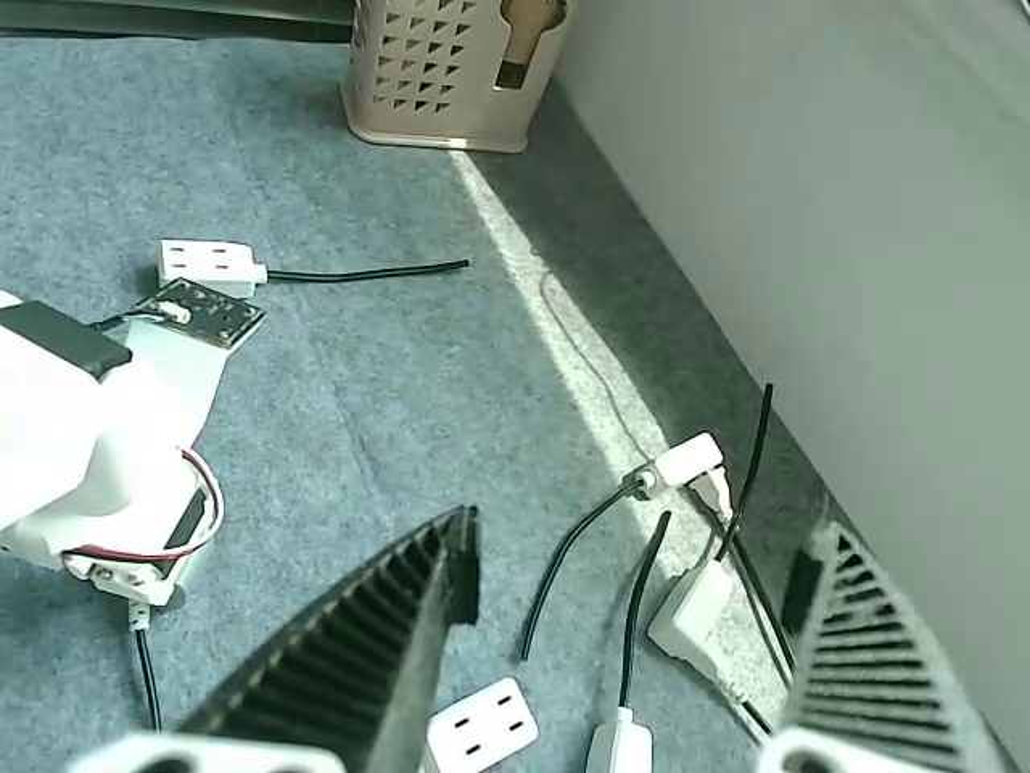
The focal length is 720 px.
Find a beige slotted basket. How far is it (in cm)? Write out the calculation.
Location: (451, 71)
Edge pixels: (346, 76), (551, 76)
Size in the image = 551 - 346 = 205 px
Physical size ≈ 14.4 cm
Distance = focal length · physical size / size in the image = 720 · 14.4 / 205 = 50.6 cm
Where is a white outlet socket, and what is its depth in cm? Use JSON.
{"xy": [485, 725], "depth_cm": 32.0}
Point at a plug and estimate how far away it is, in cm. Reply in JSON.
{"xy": [622, 748], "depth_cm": 32.9}
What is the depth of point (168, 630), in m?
0.318
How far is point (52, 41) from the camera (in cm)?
47.6
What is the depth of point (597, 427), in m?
0.457
